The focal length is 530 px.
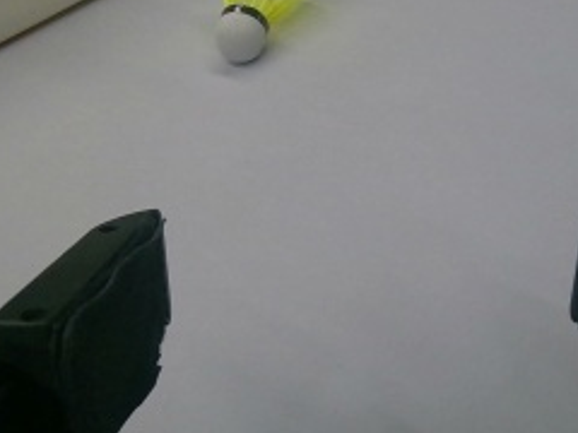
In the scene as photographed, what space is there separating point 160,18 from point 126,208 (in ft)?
0.607

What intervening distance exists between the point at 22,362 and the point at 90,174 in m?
0.188

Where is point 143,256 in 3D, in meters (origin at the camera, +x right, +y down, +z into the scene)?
(-0.023, 0.006, 0.087)

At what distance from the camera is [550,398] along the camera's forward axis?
13.3cm

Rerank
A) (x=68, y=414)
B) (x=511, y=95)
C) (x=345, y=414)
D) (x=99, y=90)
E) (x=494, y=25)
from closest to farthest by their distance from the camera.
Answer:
(x=68, y=414), (x=345, y=414), (x=511, y=95), (x=494, y=25), (x=99, y=90)

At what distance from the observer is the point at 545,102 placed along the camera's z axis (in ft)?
0.711

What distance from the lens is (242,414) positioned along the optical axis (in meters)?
0.148

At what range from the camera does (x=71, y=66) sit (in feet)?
1.067

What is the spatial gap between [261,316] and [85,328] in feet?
0.337

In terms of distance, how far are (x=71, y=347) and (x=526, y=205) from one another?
0.521ft

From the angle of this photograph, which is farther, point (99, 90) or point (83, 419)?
point (99, 90)

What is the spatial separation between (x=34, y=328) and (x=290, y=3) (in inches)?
10.79

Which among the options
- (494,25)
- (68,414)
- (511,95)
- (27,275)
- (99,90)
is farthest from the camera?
(99,90)

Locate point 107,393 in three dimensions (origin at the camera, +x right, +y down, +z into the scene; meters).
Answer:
(-0.025, 0.025, 0.076)

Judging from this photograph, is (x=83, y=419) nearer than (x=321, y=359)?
Yes

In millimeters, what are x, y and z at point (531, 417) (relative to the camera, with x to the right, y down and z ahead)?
(62, 52, 131)

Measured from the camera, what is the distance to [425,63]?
10.04 inches

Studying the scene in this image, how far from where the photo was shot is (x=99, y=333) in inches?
2.90

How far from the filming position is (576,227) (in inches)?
6.63

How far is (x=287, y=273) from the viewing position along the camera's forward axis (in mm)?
180

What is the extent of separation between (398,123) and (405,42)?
0.073 meters

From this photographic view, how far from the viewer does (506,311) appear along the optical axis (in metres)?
0.153

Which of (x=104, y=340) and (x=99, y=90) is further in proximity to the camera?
(x=99, y=90)
